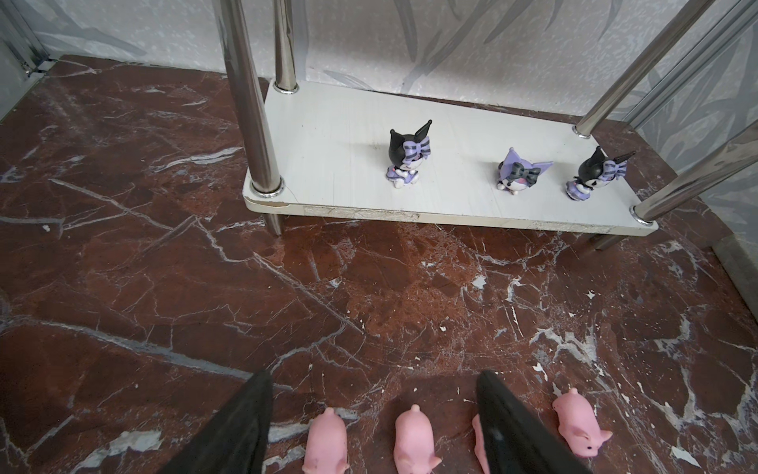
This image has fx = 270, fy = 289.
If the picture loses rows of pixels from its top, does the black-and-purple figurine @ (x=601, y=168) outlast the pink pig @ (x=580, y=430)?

no

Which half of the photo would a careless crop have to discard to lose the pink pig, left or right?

right

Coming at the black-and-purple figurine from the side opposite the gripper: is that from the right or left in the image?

right

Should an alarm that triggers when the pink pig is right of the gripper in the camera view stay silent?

no

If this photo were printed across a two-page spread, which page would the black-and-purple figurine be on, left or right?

right

